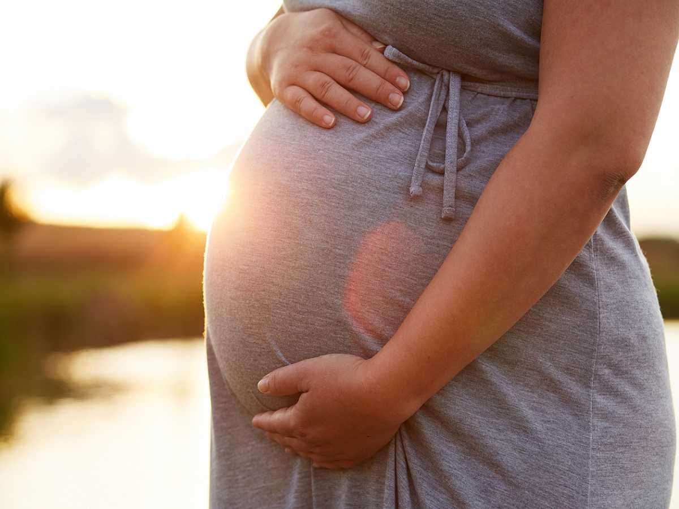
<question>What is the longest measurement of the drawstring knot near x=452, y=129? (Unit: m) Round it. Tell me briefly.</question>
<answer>0.12 m end to end.</answer>
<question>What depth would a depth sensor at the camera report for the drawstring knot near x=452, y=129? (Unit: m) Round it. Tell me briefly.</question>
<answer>Maybe 0.78 m.</answer>
